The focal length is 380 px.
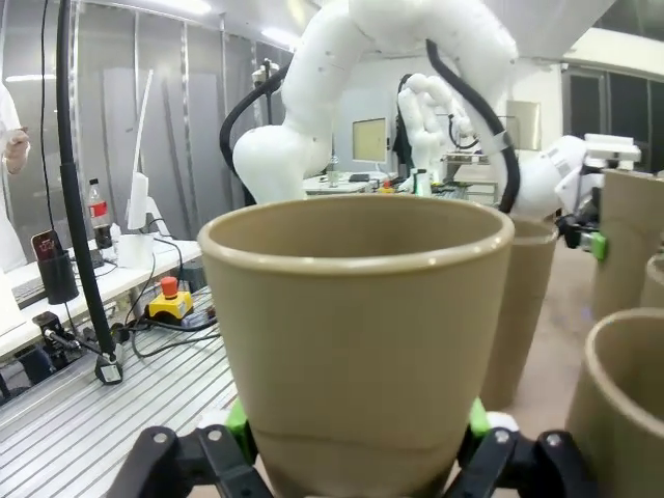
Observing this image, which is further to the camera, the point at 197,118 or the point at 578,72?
the point at 578,72

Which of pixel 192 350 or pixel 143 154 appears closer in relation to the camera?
pixel 192 350

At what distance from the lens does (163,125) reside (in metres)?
3.166

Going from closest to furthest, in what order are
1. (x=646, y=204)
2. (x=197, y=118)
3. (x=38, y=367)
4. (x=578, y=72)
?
(x=646, y=204)
(x=38, y=367)
(x=197, y=118)
(x=578, y=72)

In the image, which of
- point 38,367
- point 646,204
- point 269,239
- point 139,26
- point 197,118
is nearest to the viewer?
point 269,239

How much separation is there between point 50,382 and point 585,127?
6.531m

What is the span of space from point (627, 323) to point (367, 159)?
3.199 meters

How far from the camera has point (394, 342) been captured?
2.81 inches

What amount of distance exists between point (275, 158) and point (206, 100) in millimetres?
3637

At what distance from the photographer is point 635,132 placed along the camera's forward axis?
405.1 cm

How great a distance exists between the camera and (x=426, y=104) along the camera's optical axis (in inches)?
86.74

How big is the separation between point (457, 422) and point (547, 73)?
249.90 inches

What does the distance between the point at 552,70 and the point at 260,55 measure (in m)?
4.400

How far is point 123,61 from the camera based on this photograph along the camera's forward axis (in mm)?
2662

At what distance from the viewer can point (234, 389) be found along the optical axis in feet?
1.857

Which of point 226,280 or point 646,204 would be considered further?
point 646,204

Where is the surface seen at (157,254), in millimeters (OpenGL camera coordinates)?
(-462, 18, -912)

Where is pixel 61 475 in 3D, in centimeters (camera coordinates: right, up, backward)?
(-37.4, -29.7, -35.3)

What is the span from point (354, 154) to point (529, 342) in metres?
3.182

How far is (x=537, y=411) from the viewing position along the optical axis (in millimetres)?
288

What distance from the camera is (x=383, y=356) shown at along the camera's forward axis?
0.073 m

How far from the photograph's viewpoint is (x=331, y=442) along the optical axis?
0.084 m

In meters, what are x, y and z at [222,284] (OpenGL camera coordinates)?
(-0.023, -0.005, -0.077)
